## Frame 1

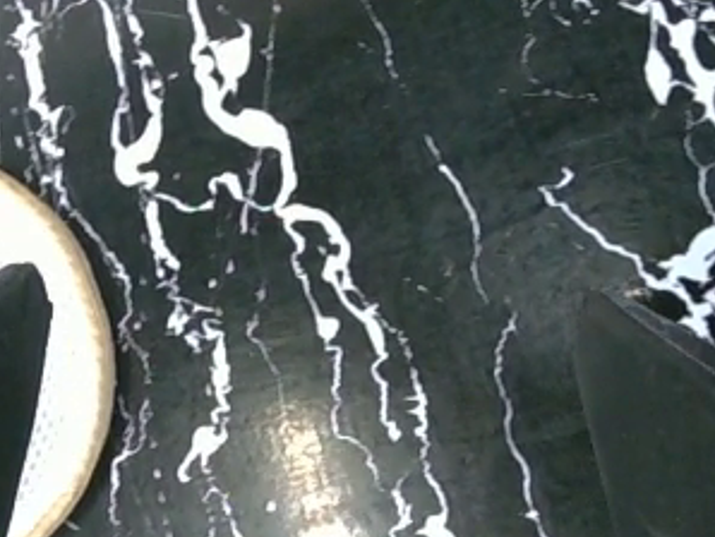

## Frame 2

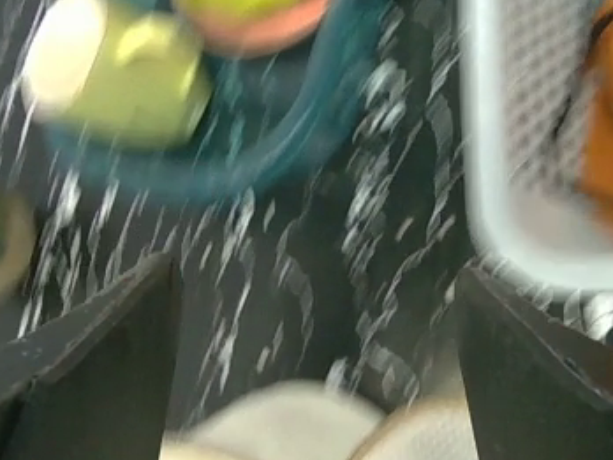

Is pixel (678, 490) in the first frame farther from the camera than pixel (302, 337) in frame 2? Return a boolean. False
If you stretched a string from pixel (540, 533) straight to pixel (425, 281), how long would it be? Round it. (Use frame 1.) 8 cm.
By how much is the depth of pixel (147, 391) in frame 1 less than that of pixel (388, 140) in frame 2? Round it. 11 cm.
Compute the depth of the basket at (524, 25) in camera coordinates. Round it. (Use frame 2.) 31 cm.
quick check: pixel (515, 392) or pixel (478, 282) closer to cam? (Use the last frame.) Pixel (515, 392).
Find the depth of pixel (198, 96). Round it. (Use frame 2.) 50 cm.
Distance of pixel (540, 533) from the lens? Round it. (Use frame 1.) 28 cm.
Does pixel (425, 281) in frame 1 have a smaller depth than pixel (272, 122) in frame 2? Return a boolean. True
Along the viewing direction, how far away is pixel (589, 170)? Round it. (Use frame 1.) 28 cm.
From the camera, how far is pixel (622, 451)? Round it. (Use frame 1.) 13 cm.
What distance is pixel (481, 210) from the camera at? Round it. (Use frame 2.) 28 cm.
